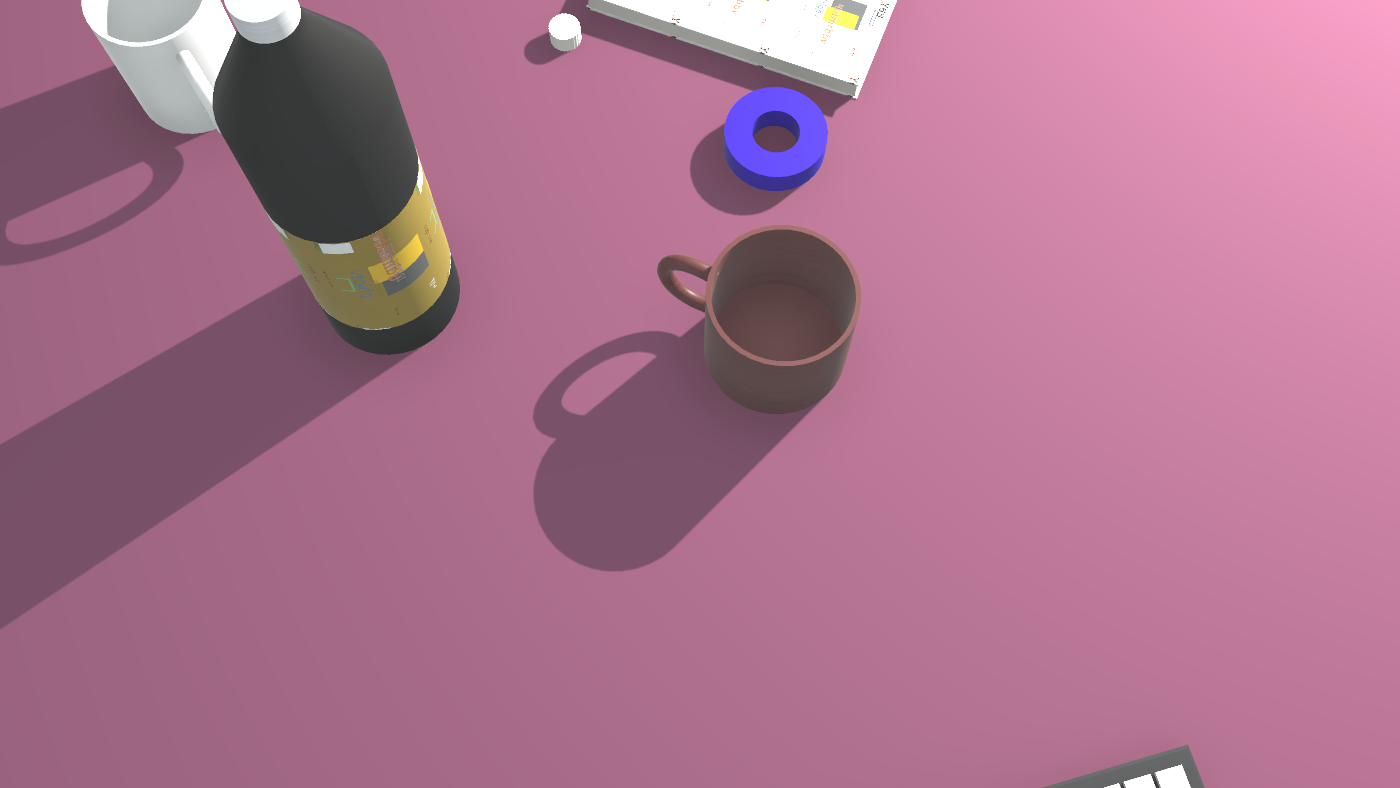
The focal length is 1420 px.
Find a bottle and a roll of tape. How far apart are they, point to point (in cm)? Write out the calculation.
Bottle: pixel (337, 173), depth ≈ 69.9 cm
Roll of tape: pixel (780, 114), depth ≈ 95.4 cm
Gap across the image ≈ 24.5 cm
Depth gap = 95.4 - 69.9 = 25.5 cm
Straight-line distance = sqrt(gap across the image^2 + depth gap^2) = sqrt(24.5^2 + 25.5^2) = 35.4 cm
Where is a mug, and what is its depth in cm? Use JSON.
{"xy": [168, 60], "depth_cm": 88.5}
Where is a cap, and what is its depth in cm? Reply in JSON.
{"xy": [565, 32], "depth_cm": 97.7}
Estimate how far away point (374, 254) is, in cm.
78.2
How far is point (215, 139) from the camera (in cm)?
96.0
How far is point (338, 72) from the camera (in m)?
0.671
